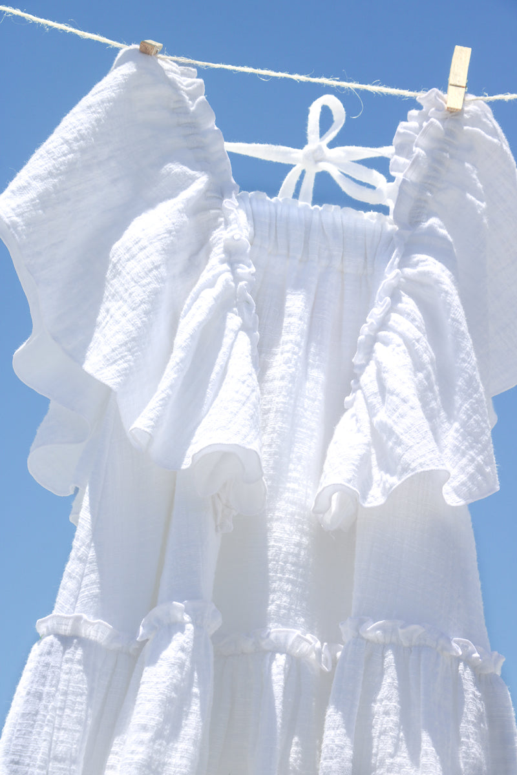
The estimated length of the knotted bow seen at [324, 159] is 0.19 m.
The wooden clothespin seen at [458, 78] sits 1.44 m from the camera.
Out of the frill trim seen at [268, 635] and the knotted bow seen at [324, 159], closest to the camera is the frill trim.
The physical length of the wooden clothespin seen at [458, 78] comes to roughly 0.07 m.
